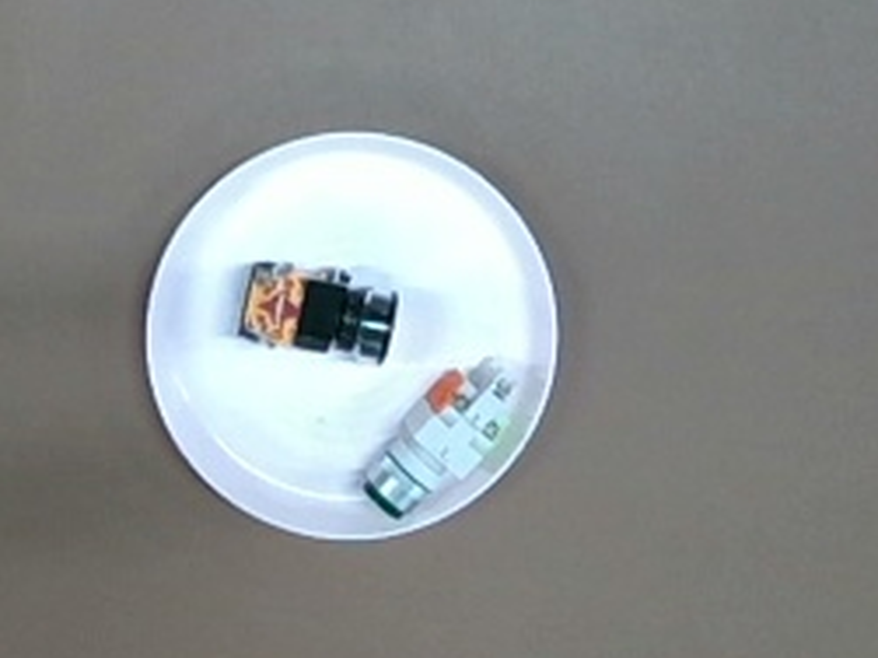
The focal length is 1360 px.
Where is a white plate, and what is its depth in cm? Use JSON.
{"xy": [278, 425], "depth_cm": 62.5}
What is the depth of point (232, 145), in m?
0.616
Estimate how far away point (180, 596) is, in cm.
63.6
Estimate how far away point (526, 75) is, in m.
0.614
